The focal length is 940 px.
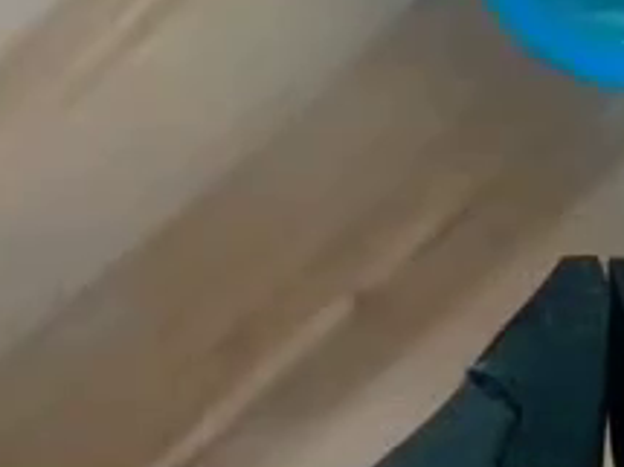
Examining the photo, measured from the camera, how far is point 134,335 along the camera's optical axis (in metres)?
0.154

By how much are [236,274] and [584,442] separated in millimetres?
91

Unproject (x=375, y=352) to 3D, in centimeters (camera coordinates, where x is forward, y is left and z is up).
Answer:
(14.7, -1.0, -1.8)

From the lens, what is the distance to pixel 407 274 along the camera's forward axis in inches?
5.69

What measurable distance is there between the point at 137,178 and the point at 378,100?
0.125 ft

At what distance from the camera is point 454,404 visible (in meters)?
0.071

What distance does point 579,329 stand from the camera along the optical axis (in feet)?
0.269

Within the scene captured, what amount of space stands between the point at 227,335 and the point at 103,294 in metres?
0.020

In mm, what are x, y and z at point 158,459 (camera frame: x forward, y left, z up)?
(157, 22, -34)

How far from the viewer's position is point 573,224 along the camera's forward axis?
0.138 meters

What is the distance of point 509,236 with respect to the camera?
0.140 m

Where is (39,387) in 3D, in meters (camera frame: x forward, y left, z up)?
(0.158, 0.040, -0.023)

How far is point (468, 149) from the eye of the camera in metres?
0.140

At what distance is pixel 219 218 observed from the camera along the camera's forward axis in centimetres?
14.9

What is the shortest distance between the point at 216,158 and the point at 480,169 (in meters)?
0.040

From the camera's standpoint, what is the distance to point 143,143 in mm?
149

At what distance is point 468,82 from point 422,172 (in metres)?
0.015
